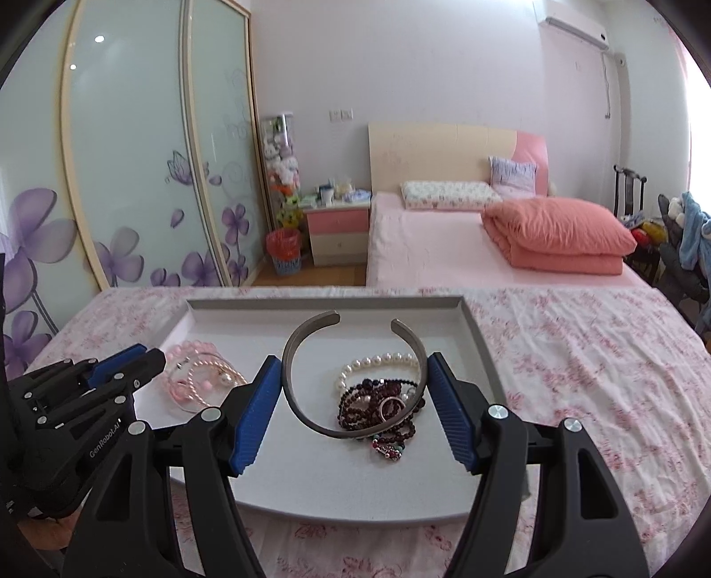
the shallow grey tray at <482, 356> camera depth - 207 millimetres
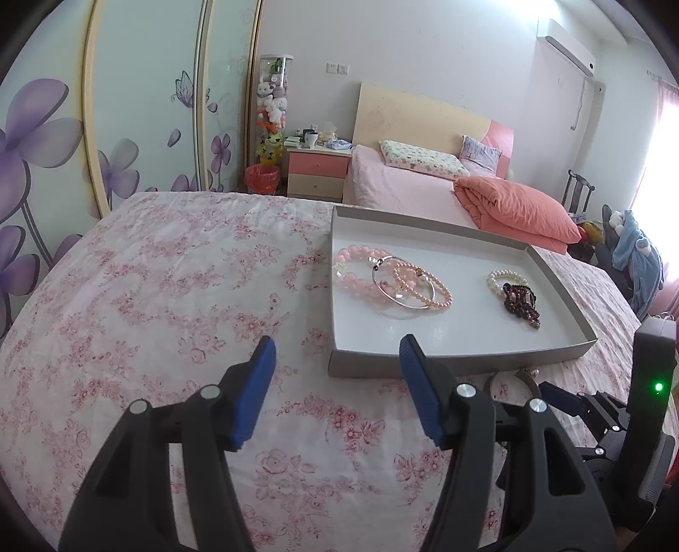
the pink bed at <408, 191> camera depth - 1337 millimetres
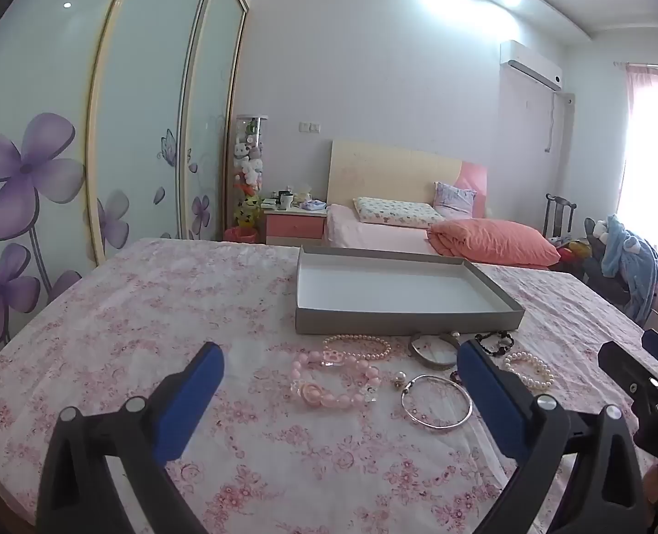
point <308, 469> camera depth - 167 millimetres
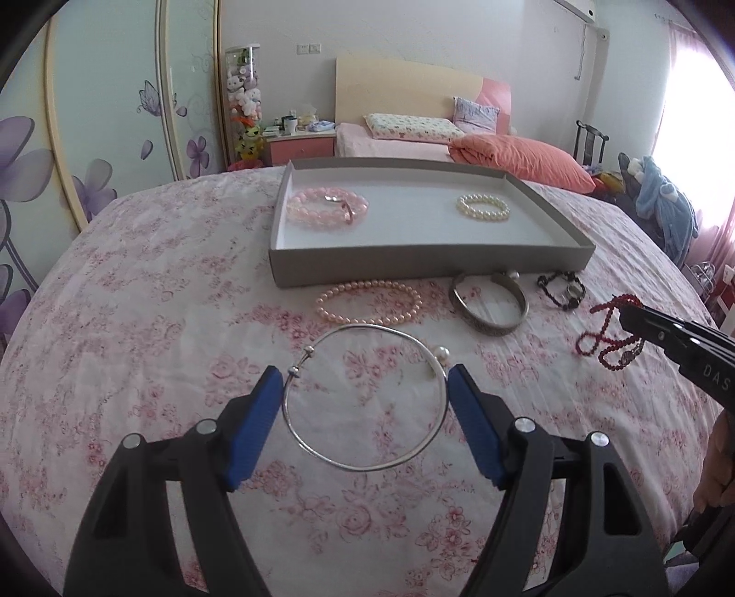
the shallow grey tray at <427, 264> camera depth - 212 millimetres
